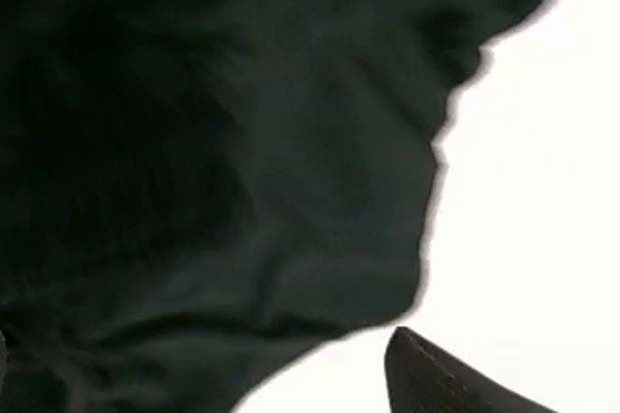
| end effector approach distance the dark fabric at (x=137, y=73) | 11.7 centimetres |
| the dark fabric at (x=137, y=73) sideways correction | 2.3 centimetres left |
